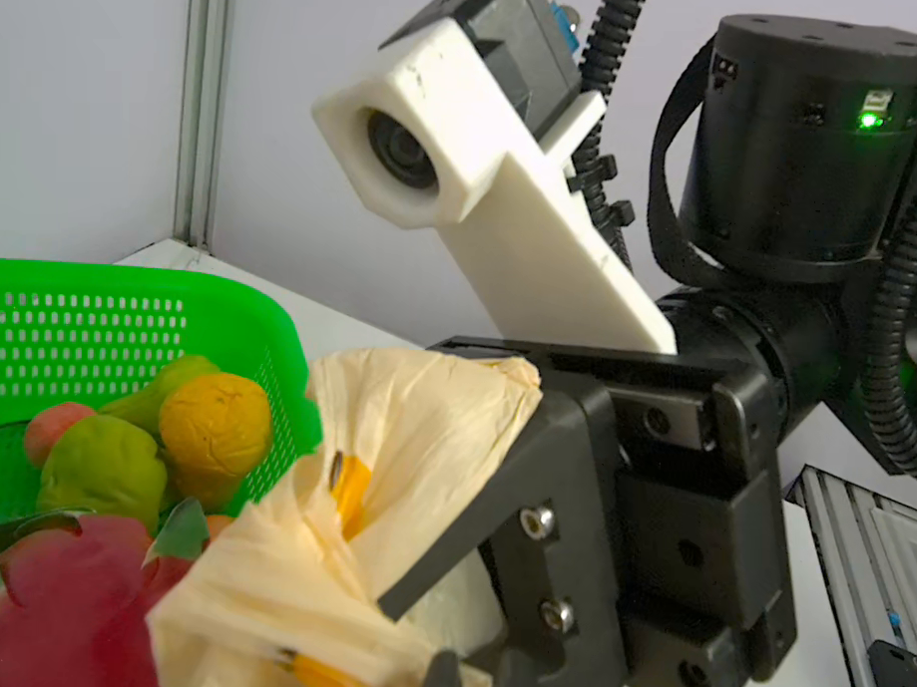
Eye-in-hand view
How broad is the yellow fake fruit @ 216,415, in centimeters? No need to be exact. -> Around 6 cm.
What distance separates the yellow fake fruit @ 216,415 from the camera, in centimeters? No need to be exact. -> Around 40 cm.
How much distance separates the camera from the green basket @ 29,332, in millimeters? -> Around 452 mm.
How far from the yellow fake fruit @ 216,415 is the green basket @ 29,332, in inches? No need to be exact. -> Around 6 in.
